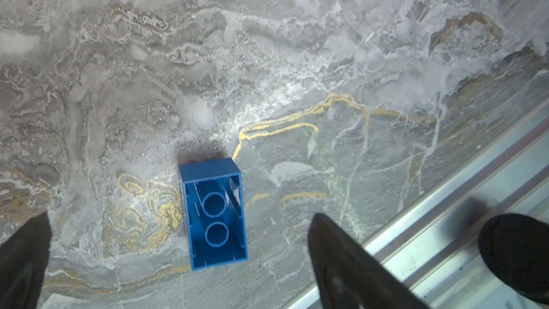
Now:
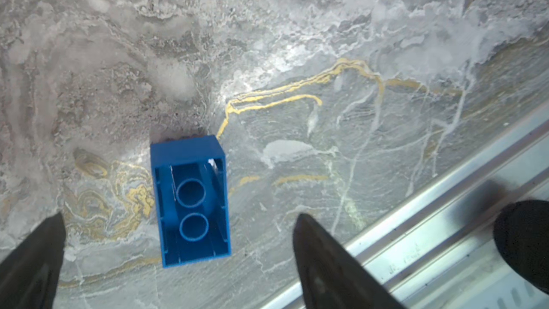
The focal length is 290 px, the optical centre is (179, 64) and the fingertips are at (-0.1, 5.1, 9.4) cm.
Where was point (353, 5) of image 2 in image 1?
[338, 50]
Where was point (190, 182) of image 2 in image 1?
[212, 195]
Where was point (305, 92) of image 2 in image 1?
[304, 121]
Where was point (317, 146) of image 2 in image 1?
[316, 167]
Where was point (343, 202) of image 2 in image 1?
[342, 217]
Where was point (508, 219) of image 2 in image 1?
[491, 231]
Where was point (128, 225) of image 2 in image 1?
[159, 237]
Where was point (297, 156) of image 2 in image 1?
[300, 176]
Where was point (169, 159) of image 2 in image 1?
[194, 177]
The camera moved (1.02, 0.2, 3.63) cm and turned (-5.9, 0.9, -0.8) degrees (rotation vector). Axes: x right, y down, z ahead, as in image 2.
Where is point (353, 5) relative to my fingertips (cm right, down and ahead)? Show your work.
Match in image 1: (338, 50)
Lens distortion: small
Corrected for the turn = (338, 50) rotated by (5.9, -0.9, 0.8) degrees = (334, 22)
Parallax in x = 334 − 353 = -19 px
Pixels from centre = 334 − 179 = 155 px
Depth = (focal length × move right − pixels from centre × move ahead) / parallax = (290 × 1.02 − 155 × 3.63) / (-19) = (295.8 − 562.65) / (-19) = -266.85 / (-19) = 14.0 cm
Right of the camera ≈ 8.4 cm
Down from the camera ≈ -2.7 cm
From the fingertips = (right, down, depth) − fingertips = (8.4, -2.7, 14.0) − (-0.1, 5.1, 9.4) = (8.5, -7.8, 4.6) cm
Between the fingers? no
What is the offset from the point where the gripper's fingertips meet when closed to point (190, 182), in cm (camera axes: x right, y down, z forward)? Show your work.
Match in image 1: (212, 195)
Lens distortion: small, but non-square pixels can throw off triangulation
Estimated depth ≈ 12.8 cm
Right of the camera ≈ 0.5 cm
Down from the camera ≈ 4.8 cm
From the fingertips = (right, down, depth) − fingertips = (0.5, 4.8, 12.8) − (-0.1, 5.1, 9.4) = (0.6, -0.3, 3.4) cm
Between the fingers? no
